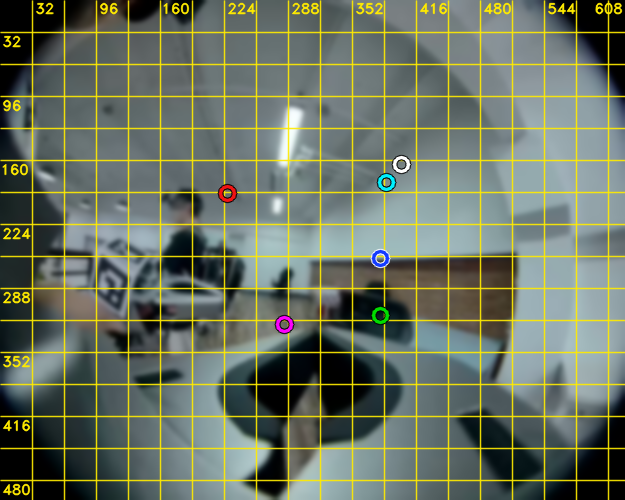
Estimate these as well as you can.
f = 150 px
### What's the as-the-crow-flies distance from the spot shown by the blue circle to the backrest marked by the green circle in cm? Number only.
160

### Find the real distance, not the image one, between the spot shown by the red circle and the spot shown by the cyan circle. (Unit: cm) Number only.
496

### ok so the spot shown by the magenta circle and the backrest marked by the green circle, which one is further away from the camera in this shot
spot shown by the magenta circle

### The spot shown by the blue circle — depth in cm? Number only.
194

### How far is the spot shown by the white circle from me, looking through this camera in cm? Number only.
162

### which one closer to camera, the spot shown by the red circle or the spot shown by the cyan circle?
spot shown by the cyan circle

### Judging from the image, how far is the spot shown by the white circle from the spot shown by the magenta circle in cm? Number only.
320

